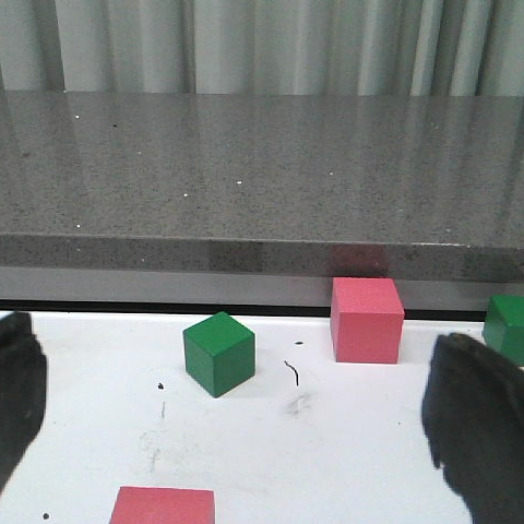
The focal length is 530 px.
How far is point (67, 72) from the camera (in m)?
1.108
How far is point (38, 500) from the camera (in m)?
0.395
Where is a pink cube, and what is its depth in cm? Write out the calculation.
Position in the image: (368, 308)
Edge pixels: (366, 361), (368, 278)
Apparent size = √((368 - 366)² + (361 - 278)²) = 83 px
Physical size ≈ 8.1 cm
Depth = focal length × physical size / apparent size = 530 × 8.1 / 83 = 51.7 cm
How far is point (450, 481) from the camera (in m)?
0.093
